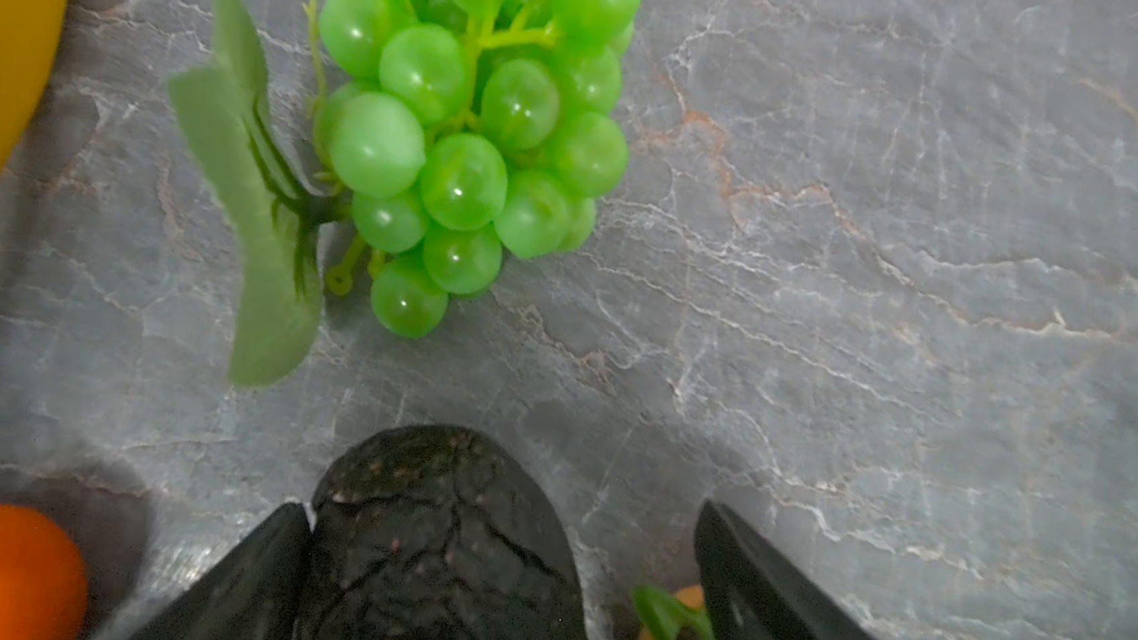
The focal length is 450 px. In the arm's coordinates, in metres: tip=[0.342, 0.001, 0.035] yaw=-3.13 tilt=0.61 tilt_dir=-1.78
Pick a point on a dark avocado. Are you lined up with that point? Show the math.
Dark avocado: pixel (440, 559)
Spot straight below the gripper: (502, 527)
Offset right in the picture ≈ -0.013 m
Offset up in the picture ≈ 0.000 m
Picture right, in the arm's axes = (cos(yaw), sin(yaw)) = (cos(-3.13), sin(-3.13)) = (-1.000, -0.012)
Picture up, in the arm's axes = (-sin(yaw), cos(yaw)) = (0.012, -1.000)
Move = offset right × picture right + offset up × picture up = -0.013 × (-1.000, -0.012) + 0.000 × (0.012, -1.000) = (0.013, 0.000) m
New position = tip + move = (0.342, 0.001) + (0.013, 0.000) = (0.355, 0.001) m
Length of the move = √(0.013² + 0.000²) = 0.013 m
Lined up (within 0.02 m)? 0.013 < 0.02, so yes
